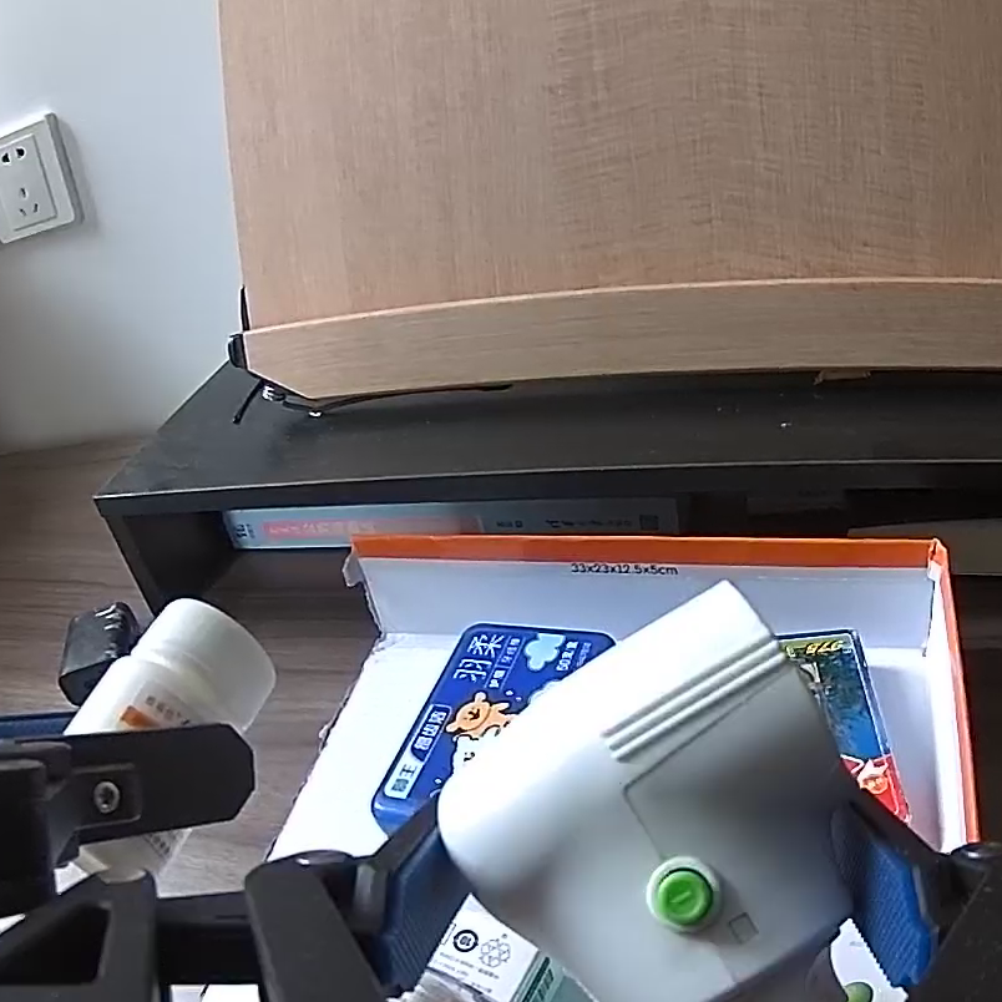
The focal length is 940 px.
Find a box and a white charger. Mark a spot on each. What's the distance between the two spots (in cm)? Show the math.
Box: pixel (885, 590), depth ≈ 32.6 cm
White charger: pixel (649, 820), depth ≈ 11.0 cm
Offset across the image ≈ 9.0 cm
Depth offset = 32.6 - 11.0 = 21.6 cm
Straight-line distance = sqrt(offset across the image^2 + depth offset^2) = sqrt(9.0^2 + 21.6^2) = 23.4 cm
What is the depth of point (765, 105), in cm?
32.5
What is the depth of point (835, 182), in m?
0.333
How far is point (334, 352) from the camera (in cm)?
37.9
